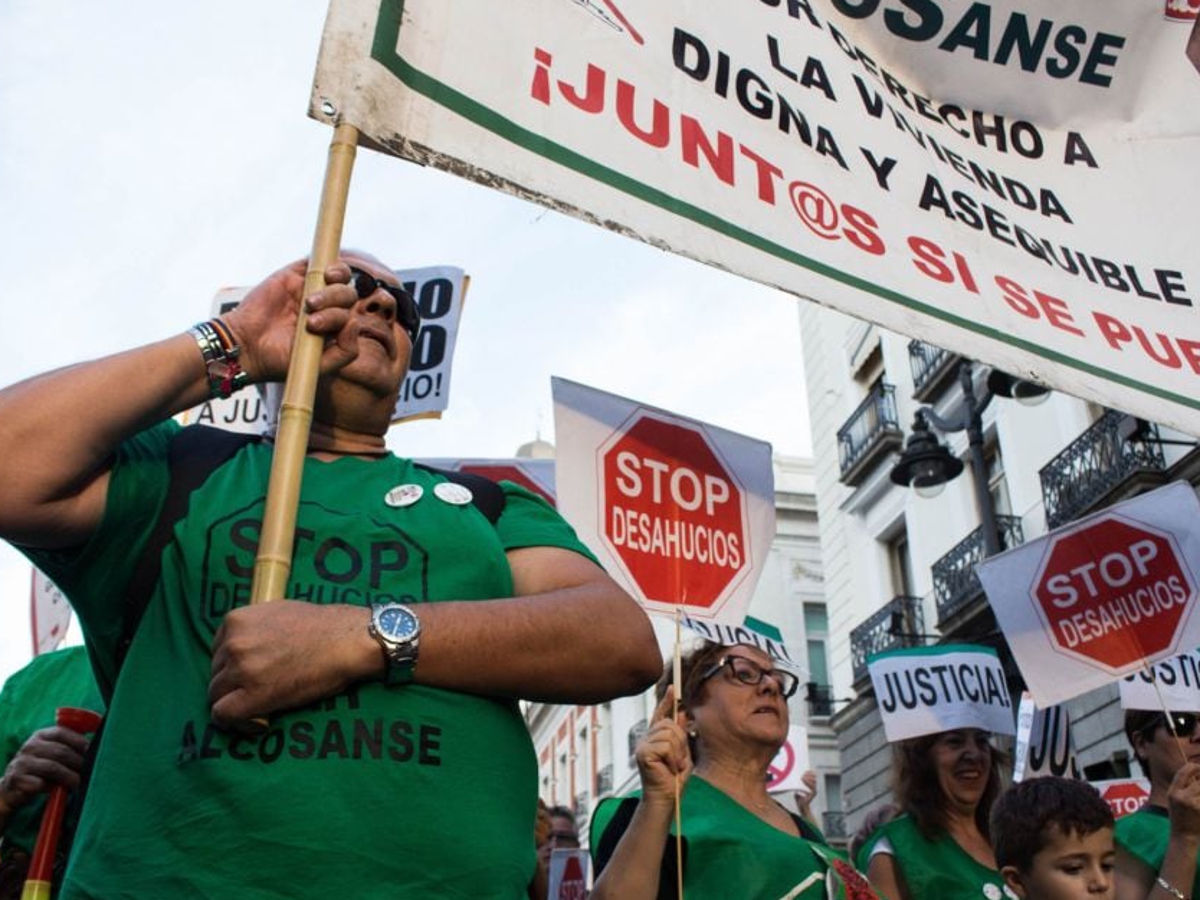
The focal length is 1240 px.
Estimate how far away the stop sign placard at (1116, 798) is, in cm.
786.3
